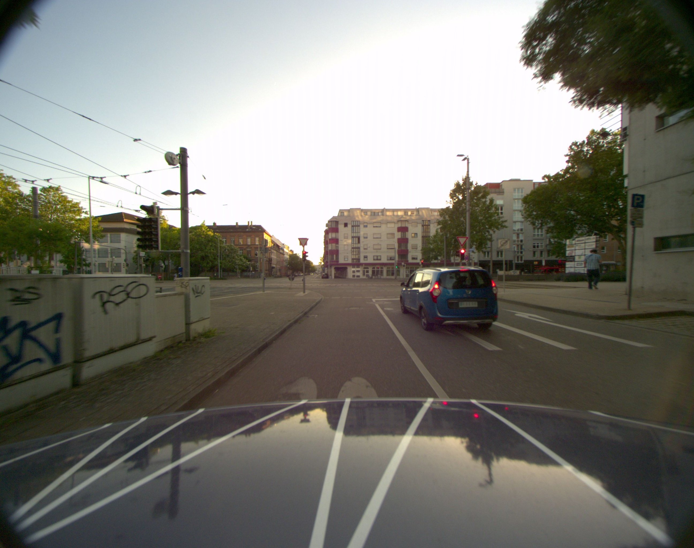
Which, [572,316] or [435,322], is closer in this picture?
[435,322]

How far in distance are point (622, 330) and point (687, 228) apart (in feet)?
16.4

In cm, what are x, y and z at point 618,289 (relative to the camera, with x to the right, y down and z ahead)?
(1346, 66, 1213)

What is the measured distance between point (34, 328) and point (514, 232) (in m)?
74.1

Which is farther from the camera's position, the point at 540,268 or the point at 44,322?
the point at 540,268

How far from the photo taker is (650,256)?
29.0 feet

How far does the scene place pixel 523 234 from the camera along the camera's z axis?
6070 cm

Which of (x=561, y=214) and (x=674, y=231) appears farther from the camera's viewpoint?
(x=561, y=214)

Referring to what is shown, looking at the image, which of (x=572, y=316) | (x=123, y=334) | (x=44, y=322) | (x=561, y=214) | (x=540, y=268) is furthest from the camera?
(x=540, y=268)

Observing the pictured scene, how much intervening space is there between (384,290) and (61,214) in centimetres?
5563

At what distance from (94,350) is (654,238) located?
50.9ft

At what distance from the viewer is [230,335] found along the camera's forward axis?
641 centimetres

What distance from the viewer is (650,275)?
882 cm

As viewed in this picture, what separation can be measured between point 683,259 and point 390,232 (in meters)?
54.1

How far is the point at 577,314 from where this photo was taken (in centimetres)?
817

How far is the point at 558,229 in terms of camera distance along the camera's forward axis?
4363cm

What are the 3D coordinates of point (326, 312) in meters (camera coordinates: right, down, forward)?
(-0.93, 1.57, 10.52)

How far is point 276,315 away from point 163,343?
4931mm

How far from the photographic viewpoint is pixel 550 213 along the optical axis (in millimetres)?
42435

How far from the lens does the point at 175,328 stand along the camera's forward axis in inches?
192

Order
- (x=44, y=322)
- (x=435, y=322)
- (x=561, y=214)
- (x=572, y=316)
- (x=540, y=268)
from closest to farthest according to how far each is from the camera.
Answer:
(x=44, y=322) < (x=435, y=322) < (x=572, y=316) < (x=561, y=214) < (x=540, y=268)

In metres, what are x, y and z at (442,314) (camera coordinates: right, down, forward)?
(2.19, 0.89, 5.69)

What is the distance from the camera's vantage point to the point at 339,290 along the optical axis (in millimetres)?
21222
